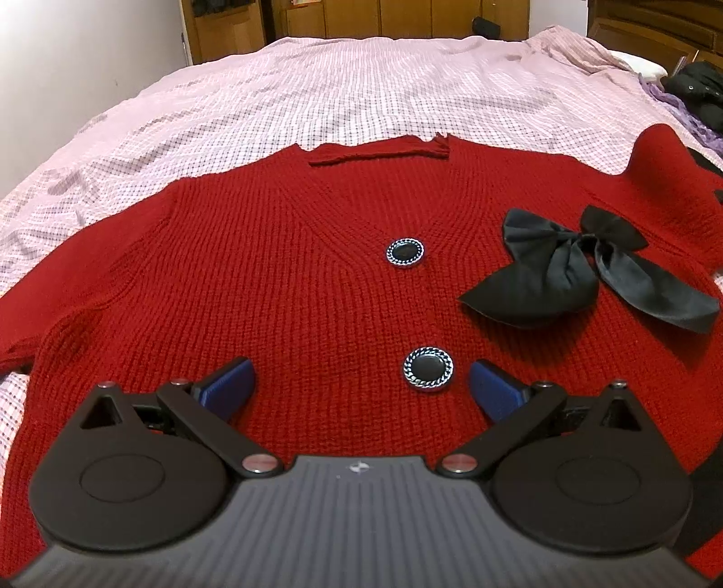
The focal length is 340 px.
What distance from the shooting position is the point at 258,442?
0.395ft

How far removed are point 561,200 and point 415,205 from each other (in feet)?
0.384

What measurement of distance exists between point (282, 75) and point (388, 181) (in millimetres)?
538

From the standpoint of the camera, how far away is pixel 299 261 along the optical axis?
19.4cm

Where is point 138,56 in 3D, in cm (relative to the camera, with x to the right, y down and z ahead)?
(-179.1, -183.0, 179.9)

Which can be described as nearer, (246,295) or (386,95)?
(246,295)

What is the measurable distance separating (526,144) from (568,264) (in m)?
0.202

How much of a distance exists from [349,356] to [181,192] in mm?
209

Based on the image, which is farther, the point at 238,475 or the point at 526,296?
the point at 526,296

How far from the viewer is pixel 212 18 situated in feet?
7.230

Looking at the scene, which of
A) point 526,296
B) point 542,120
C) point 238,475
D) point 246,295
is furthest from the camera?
point 542,120

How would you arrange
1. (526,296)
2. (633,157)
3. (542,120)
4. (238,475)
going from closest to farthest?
(238,475)
(526,296)
(633,157)
(542,120)

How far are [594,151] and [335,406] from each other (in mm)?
372

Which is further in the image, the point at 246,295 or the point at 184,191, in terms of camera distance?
the point at 184,191

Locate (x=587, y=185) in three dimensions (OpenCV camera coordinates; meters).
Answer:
(0.194, -0.087, 0.239)

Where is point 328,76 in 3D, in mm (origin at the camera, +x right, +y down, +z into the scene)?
(-64, -388, 547)

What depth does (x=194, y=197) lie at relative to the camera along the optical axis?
24.8 centimetres

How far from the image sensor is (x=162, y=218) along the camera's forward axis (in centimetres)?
22.5

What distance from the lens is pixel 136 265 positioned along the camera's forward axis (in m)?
0.197

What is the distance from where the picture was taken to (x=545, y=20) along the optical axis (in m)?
1.657

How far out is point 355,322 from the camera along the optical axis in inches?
6.28

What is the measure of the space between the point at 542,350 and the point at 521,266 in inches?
2.09

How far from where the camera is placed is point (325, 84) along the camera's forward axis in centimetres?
49.2
